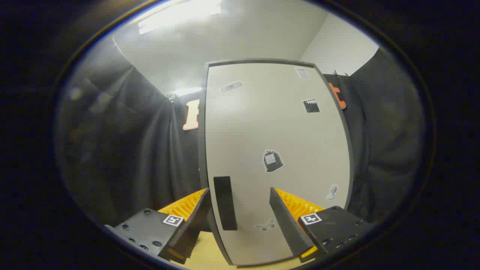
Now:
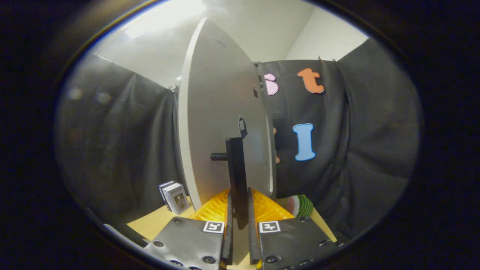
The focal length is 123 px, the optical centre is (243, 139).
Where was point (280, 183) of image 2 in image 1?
hidden
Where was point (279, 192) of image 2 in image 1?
hidden
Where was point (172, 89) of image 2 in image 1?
[171, 99]
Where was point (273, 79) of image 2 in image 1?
hidden
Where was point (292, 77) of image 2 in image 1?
hidden
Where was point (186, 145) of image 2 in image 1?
moved
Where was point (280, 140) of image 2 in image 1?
hidden
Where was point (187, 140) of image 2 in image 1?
moved
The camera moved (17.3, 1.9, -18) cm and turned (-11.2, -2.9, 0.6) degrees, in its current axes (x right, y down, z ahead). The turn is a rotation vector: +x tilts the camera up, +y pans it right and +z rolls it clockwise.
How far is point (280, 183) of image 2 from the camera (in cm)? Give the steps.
In image 1: hidden, so can't triangulate
Estimated depth ≈ 91.7 cm
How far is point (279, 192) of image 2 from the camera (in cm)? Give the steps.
In image 1: hidden, so can't triangulate
Estimated depth ≈ 91.8 cm
